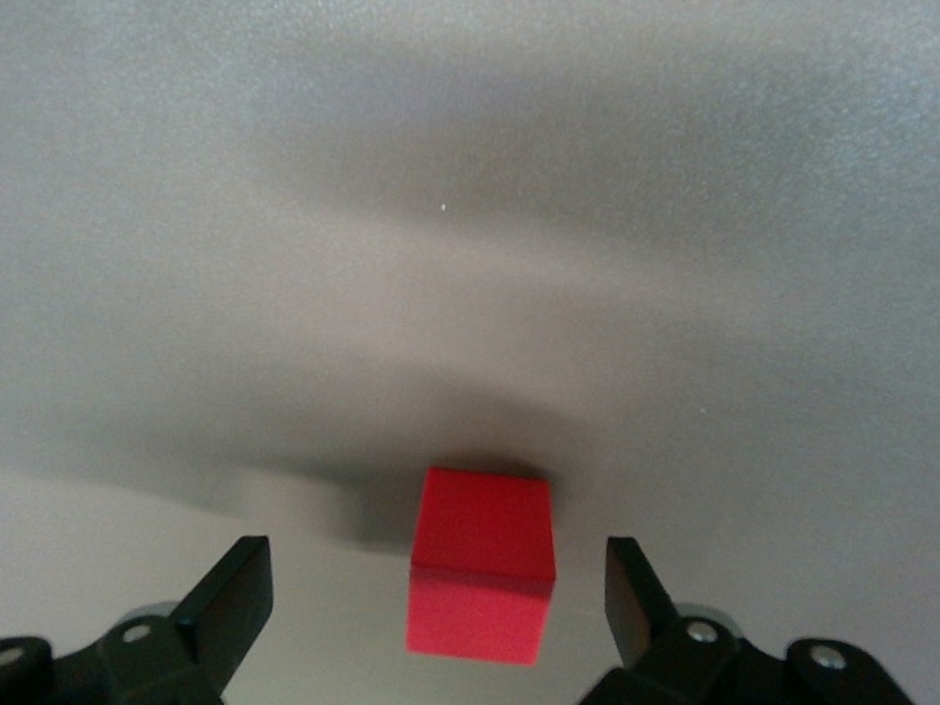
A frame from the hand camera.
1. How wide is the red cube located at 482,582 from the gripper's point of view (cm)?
3.2 centimeters
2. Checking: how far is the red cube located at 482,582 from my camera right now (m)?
0.126 meters
